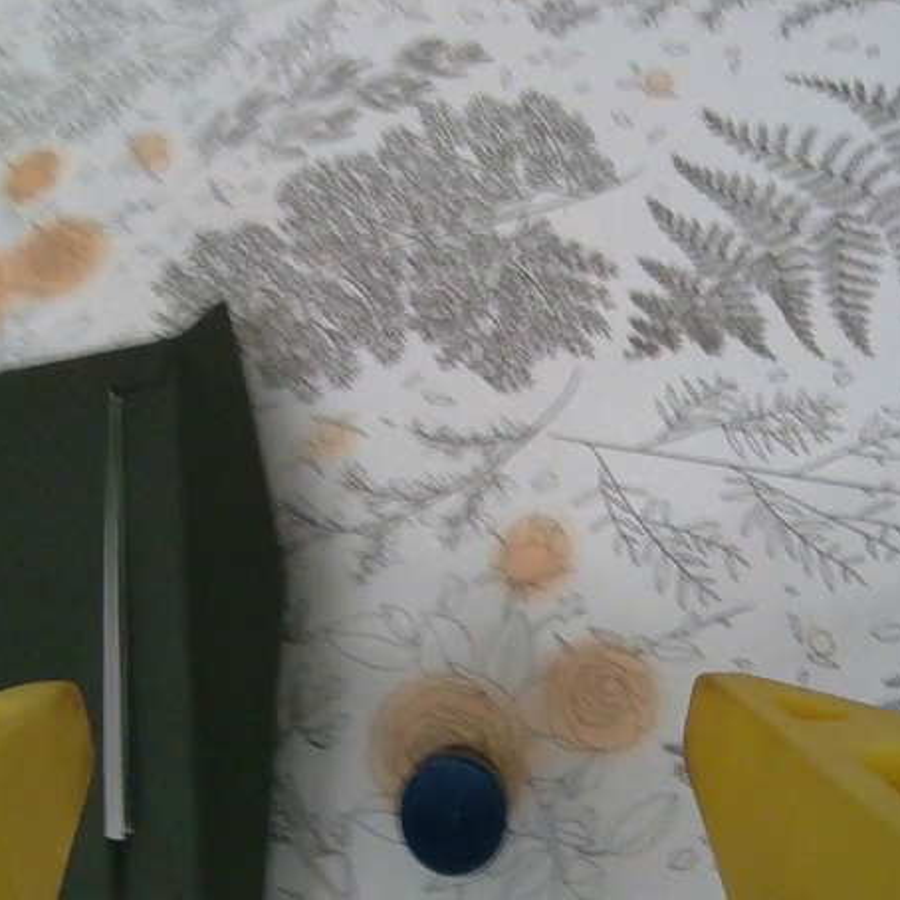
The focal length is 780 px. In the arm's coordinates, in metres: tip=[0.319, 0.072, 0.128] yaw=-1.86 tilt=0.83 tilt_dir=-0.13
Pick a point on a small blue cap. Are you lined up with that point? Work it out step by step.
Small blue cap: at (452, 813)
Going straight down, the gripper lands at: (458, 724)
Offset right in the picture ≈ -0.001 m
Offset up in the picture ≈ -0.018 m
Picture right, in the arm's axes = (cos(yaw), sin(yaw)) = (cos(-1.86), sin(-1.86)) = (-0.285, -0.958)
Picture up, in the arm's axes = (-sin(yaw), cos(yaw)) = (0.958, -0.285)
Move = offset right · picture right + offset up · picture up = -0.001 · (-0.285, -0.958) + (-0.018) · (0.958, -0.285) = (-0.017, 0.006) m
New position = tip + move = (0.319, 0.072) + (-0.017, 0.006) = (0.302, 0.078) m
Length of the move = √((-0.017)² + 0.006²) = 0.018 m
Lined up (within 0.02 m)? 0.018 < 0.02, so yes
